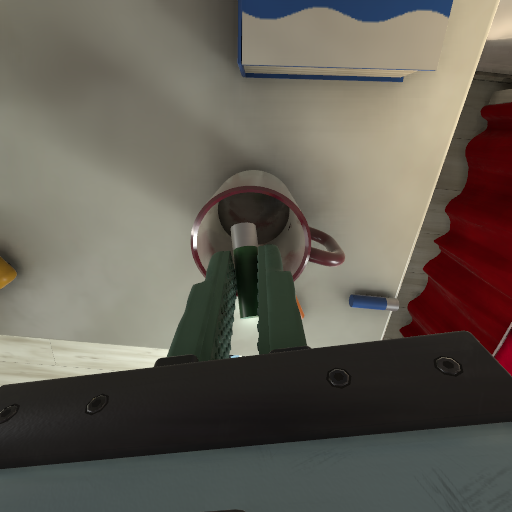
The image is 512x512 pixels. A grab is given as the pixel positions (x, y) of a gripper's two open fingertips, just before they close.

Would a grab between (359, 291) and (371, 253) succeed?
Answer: No

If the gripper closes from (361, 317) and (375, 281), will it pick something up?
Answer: Yes

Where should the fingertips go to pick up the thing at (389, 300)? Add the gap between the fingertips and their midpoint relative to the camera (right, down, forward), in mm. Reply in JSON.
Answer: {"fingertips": [[368, 314], [376, 286]], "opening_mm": 36, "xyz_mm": [127, 49, 312]}

